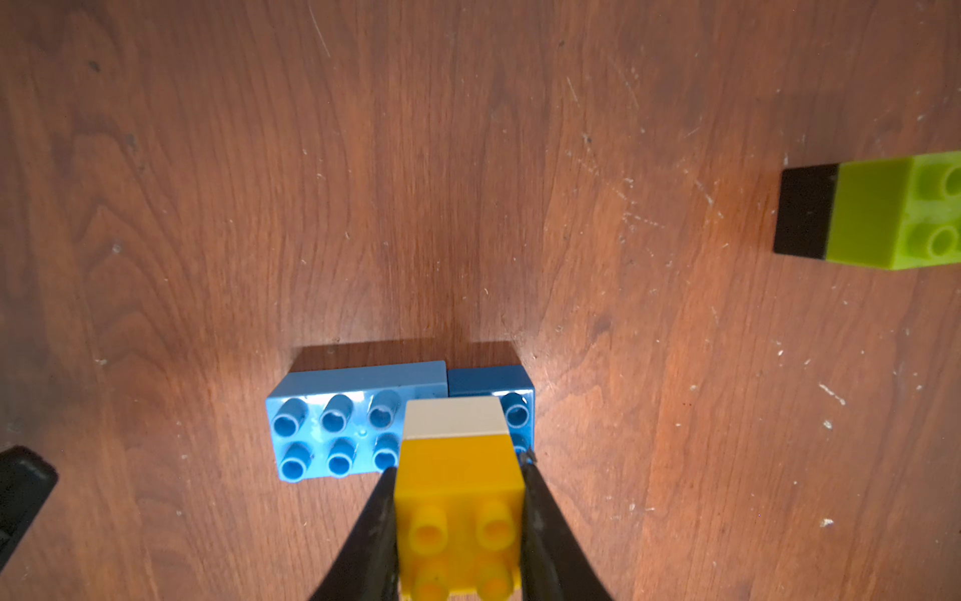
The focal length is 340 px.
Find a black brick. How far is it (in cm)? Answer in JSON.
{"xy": [804, 214], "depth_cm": 12.9}
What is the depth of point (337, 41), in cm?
11.1
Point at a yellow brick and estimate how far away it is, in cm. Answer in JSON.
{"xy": [456, 519], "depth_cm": 7.6}
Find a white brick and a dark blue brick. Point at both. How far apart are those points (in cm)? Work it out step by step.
White brick: at (451, 419), depth ≈ 9.9 cm
Dark blue brick: at (489, 379), depth ≈ 13.1 cm
Difference across the image ≈ 1.3 cm
Depth difference = 13.1 − 9.9 = 3.2 cm
Distance = √(difference across the image² + depth difference²) = √(1.3² + 3.2²) = 3.5 cm
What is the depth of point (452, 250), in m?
0.13
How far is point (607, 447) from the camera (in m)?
0.15
